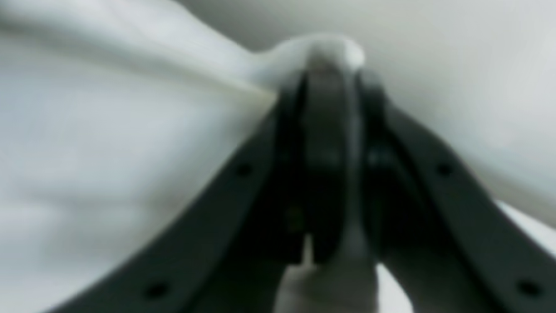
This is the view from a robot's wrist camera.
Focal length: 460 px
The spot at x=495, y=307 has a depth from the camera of 0.055 m.
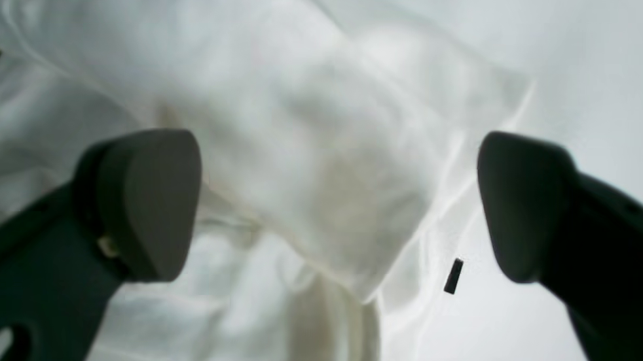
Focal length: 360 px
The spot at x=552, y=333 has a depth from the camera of 0.215 m.
